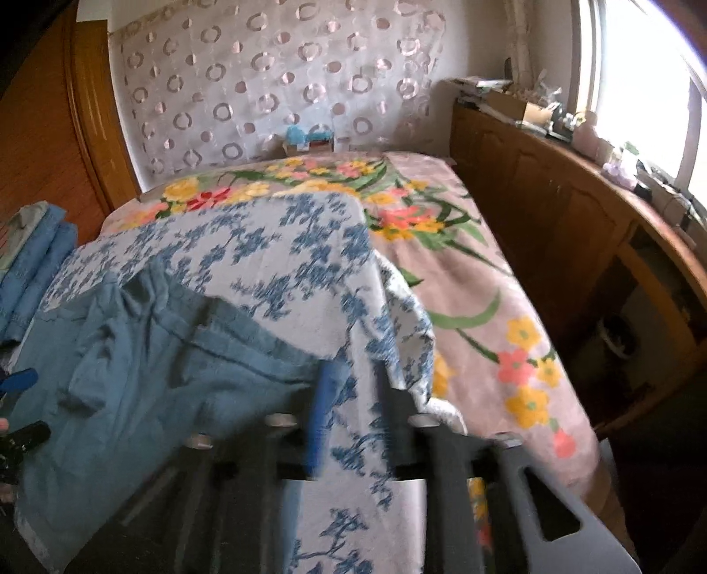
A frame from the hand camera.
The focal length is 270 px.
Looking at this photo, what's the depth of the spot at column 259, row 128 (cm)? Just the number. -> 150.8
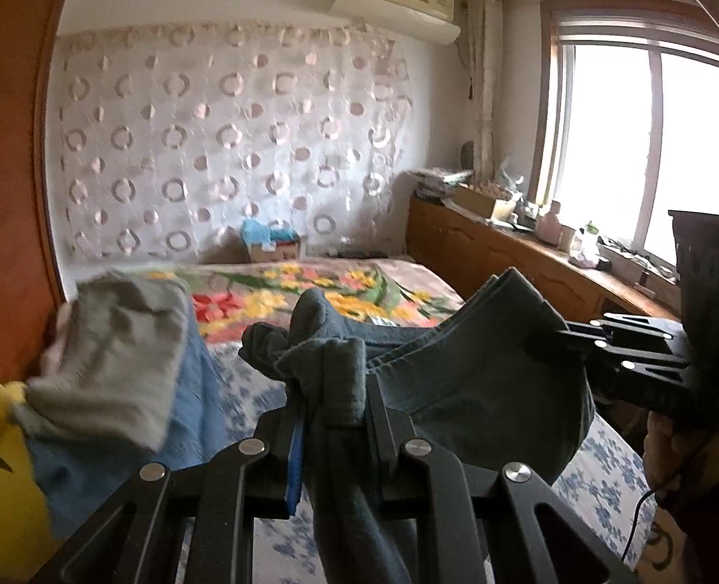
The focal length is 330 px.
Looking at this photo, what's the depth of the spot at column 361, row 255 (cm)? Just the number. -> 213.3
